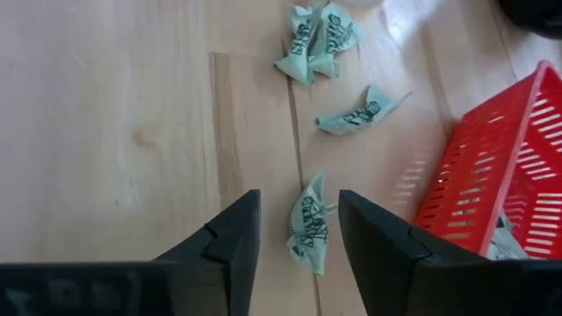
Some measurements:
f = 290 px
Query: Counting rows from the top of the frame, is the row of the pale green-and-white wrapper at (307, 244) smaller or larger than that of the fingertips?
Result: The row number is larger for the pale green-and-white wrapper at (307, 244).
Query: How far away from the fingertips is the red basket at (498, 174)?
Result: Around 10.1 centimetres, I'd say.
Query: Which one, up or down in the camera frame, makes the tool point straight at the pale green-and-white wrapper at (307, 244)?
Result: Go down to aim at the pale green-and-white wrapper at (307, 244).
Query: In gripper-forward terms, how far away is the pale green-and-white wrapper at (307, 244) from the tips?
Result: I'd say 1.7 centimetres.
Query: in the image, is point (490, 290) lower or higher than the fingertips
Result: In the image, point (490, 290) appears lower than the fingertips.
